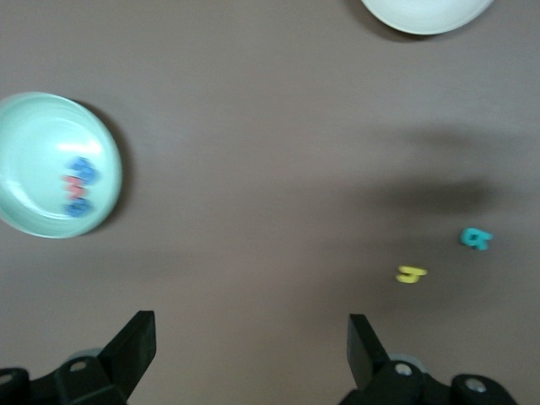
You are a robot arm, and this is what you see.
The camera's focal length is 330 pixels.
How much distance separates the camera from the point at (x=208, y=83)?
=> It's roughly 45.2 centimetres from the lens.
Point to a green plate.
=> (x=33, y=134)
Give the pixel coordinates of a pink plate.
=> I don't see a pink plate.
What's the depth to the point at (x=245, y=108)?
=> Around 45.6 centimetres.
